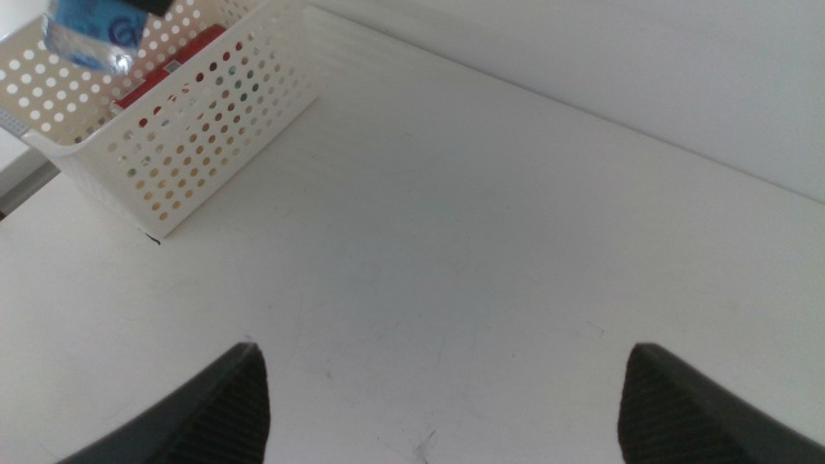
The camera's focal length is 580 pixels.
1. sideways move needed to align with the bottle (mm)? Use signs: + is left.
+239
2. What advance is still needed to bring the fingertips level with the bottle (mm)?
347
3. What vertical correction in the tool frame aligns the tool tip with the bottle (mm)? Use signs: + is up.
+67
